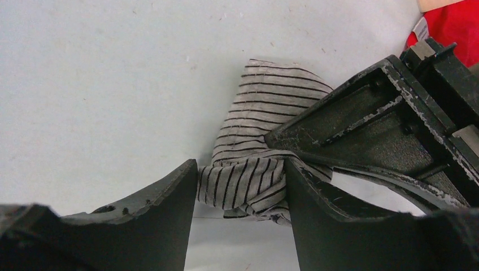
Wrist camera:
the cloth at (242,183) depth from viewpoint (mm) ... 137
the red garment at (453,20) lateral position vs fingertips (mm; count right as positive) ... +311
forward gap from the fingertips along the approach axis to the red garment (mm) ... 276
